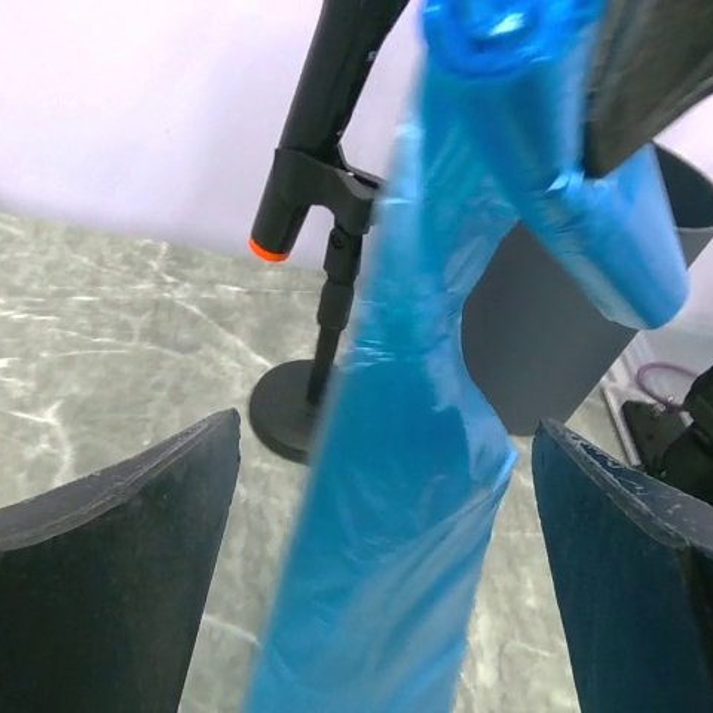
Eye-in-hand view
Pushed sideways the long way to the frame's border, which border does the bin at <553, 334> hit, left or right?
1) left
2) right

1

If the bin at <553, 334> were dragged vertically to the bottom of the photo, would the bottom-right quarter contain it?
1) yes
2) no

1

